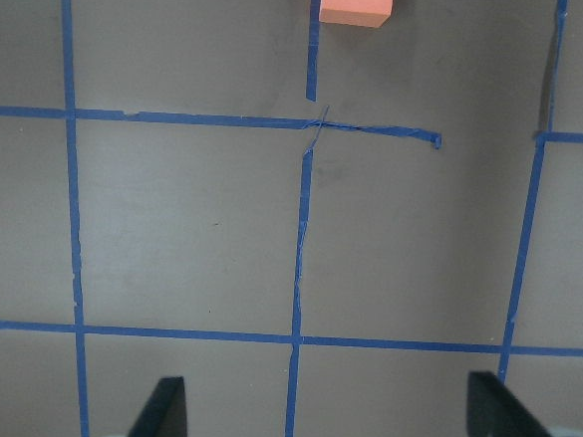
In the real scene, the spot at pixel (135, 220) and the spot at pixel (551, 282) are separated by 45.5 centimeters, point to point.
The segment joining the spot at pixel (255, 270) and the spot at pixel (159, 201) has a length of 12.5 centimeters.
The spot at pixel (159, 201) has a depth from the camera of 48.8 centimeters.
